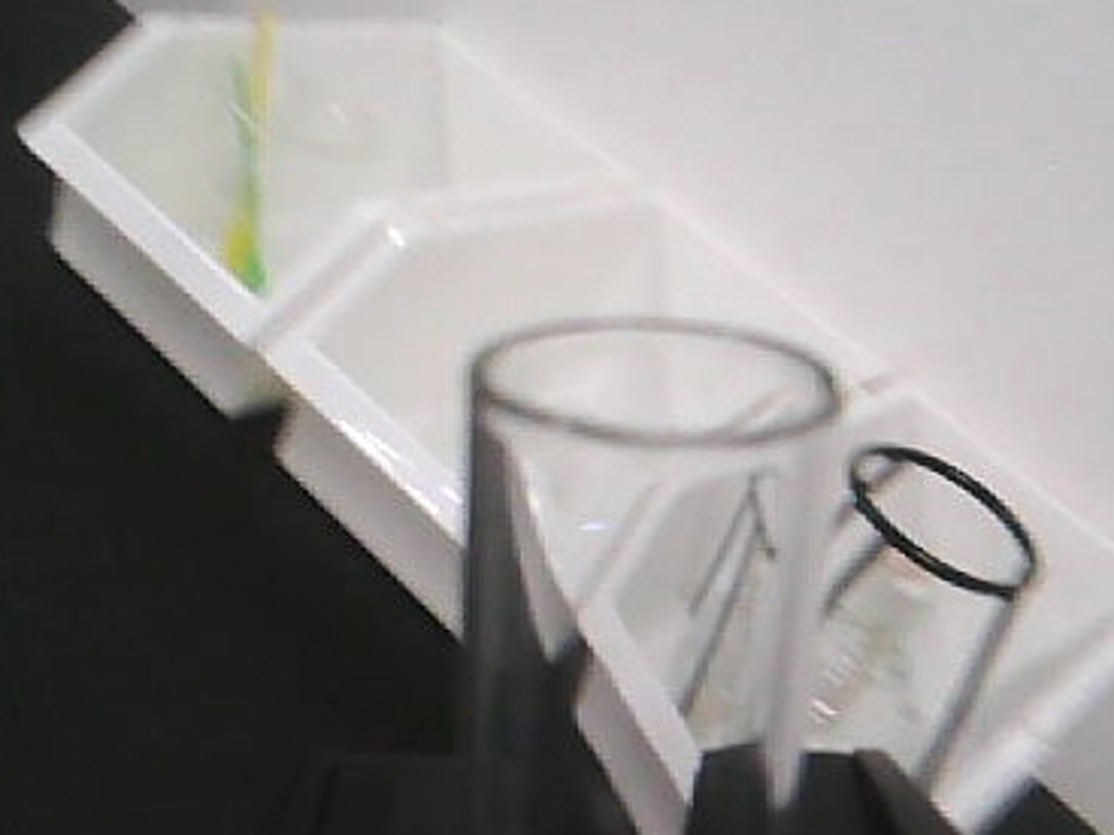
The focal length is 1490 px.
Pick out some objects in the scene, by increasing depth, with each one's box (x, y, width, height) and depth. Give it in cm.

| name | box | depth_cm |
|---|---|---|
| white plastic bin | [21, 15, 597, 399] | 66.1 |
| yellow green utensil | [224, 15, 51, 278] | 69.5 |

